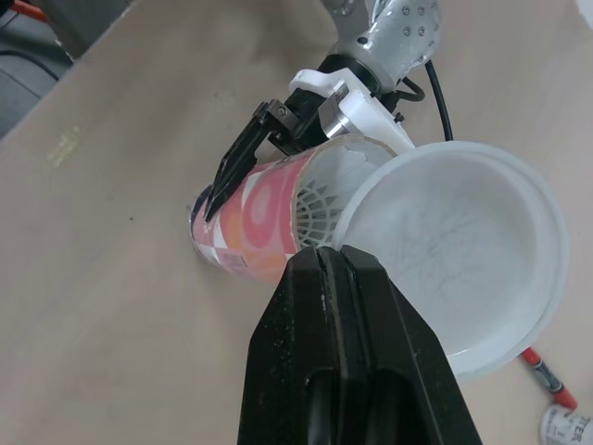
Give me the range from the camera to the point at (415,49). [cm] Digits only. Answer: 23.6
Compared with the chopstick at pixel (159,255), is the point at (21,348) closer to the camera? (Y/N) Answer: Can't see any chopstick.
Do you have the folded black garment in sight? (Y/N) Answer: N.
Where in the image can you see the tube? Answer: (264,231)
Find the lid. Give the pixel, then the depth in cm. Answer: (463,268), 11.7 cm
